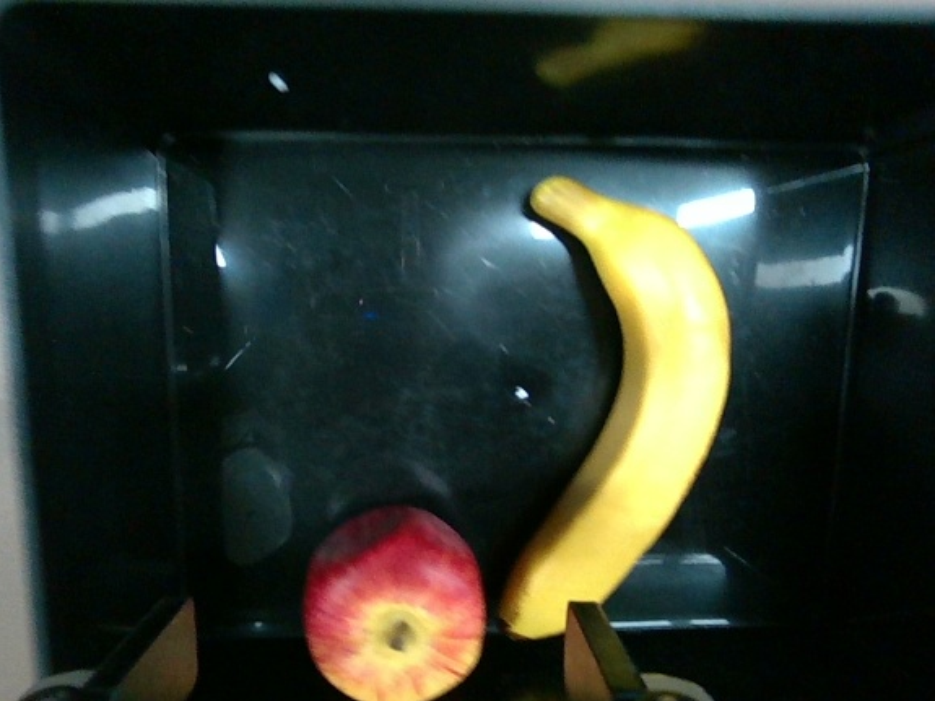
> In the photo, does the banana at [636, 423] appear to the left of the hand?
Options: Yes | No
No
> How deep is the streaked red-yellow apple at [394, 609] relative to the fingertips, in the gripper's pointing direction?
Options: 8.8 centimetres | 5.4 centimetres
5.4 centimetres
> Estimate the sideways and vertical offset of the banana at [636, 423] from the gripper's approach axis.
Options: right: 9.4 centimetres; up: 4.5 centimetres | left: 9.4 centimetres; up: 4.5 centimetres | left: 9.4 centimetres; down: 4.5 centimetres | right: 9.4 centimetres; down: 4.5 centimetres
right: 9.4 centimetres; up: 4.5 centimetres
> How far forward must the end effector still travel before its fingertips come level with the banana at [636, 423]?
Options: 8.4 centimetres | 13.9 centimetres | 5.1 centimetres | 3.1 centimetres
8.4 centimetres
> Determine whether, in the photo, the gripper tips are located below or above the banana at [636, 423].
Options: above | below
below
